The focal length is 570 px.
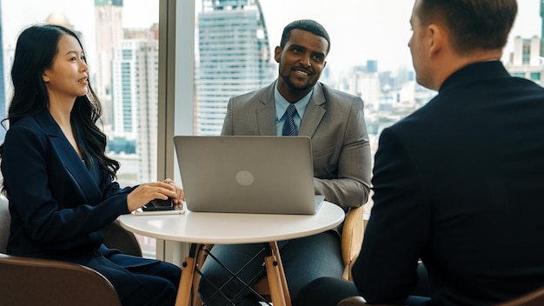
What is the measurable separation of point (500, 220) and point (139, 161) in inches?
99.2

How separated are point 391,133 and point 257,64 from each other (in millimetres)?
1900

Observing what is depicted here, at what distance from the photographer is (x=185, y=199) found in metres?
2.03

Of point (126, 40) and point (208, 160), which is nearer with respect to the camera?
point (208, 160)

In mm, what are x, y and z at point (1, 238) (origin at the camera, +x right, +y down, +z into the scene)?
(-1002, 317, 2102)

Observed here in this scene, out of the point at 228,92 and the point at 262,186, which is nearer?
the point at 262,186

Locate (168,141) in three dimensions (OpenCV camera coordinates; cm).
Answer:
(-57, -6, 311)

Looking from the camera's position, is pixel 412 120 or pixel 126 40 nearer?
pixel 412 120

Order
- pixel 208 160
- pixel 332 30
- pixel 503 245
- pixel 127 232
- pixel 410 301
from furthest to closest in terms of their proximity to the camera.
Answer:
pixel 332 30 > pixel 127 232 > pixel 208 160 > pixel 410 301 > pixel 503 245

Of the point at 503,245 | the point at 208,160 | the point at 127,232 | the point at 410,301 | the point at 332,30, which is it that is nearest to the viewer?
the point at 503,245

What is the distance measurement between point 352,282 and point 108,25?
7.58 feet

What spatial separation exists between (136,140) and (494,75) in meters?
2.43

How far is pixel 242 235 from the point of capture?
1.74 m

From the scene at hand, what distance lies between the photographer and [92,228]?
78.0 inches

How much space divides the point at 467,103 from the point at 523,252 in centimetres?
35

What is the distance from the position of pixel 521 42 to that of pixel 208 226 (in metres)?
1.78

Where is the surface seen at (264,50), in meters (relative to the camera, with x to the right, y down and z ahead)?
(-0.04, -0.56, 3.09)

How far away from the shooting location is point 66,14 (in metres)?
3.35

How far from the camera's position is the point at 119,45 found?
3.30 meters

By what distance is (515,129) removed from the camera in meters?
1.28

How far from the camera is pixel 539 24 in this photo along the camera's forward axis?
8.67ft

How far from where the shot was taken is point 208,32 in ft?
10.5

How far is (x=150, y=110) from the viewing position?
10.8 feet
